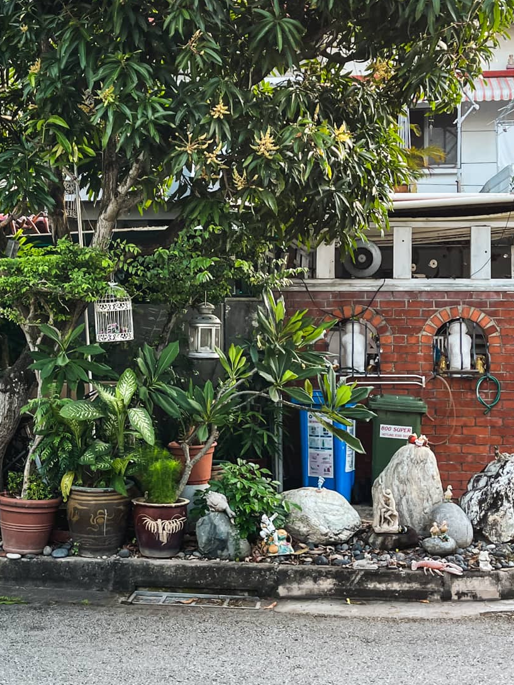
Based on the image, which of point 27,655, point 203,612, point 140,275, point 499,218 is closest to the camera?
point 27,655

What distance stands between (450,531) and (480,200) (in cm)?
317

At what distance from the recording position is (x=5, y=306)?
6951mm

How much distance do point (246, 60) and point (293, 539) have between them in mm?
3546

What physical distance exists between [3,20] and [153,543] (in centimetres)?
408

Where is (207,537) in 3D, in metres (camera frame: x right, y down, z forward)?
(-0.35, 1.36, 6.60)

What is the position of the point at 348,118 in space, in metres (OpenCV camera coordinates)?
(0.73, -1.78, 7.24)

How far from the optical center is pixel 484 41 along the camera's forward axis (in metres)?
7.06

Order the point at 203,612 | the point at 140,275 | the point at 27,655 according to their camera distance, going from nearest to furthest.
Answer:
the point at 27,655, the point at 203,612, the point at 140,275

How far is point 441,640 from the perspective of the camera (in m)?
5.45

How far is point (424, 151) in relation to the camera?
893 cm

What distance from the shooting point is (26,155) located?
6.57 metres

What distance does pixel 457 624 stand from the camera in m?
5.77

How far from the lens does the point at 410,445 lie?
23.4 feet

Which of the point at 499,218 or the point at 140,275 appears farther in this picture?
the point at 499,218

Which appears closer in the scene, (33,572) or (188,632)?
(188,632)

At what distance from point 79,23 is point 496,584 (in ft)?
15.5

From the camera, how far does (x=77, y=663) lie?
491 centimetres

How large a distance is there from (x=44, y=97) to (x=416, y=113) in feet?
45.1

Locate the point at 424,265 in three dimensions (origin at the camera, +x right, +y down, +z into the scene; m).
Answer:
(2.74, -1.27, 15.16)

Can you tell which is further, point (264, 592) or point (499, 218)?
point (499, 218)

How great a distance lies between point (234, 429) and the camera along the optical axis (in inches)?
312

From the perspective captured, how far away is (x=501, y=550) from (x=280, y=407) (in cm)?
214
